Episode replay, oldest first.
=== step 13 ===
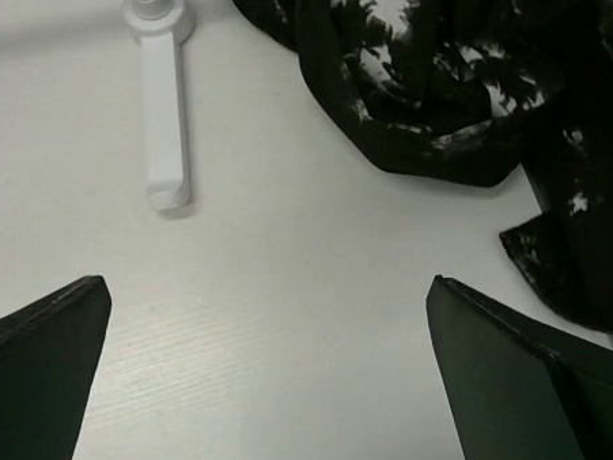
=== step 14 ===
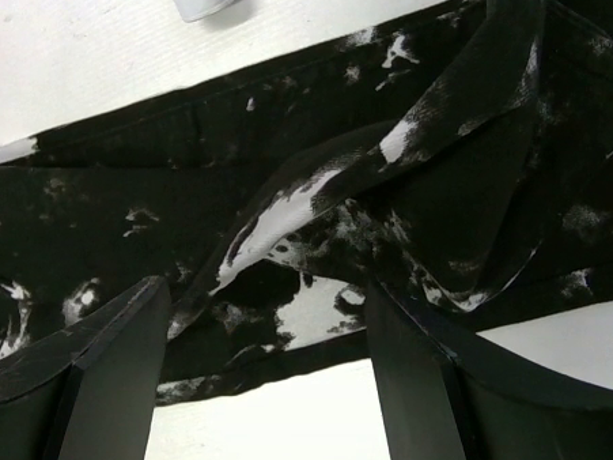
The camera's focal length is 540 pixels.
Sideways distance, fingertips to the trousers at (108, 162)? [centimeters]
left: 8.9

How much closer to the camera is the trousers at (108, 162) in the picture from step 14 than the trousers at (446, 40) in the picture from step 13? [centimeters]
12.6

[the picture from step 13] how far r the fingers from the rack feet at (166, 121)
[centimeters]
30.6

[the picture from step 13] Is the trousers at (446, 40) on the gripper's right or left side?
right

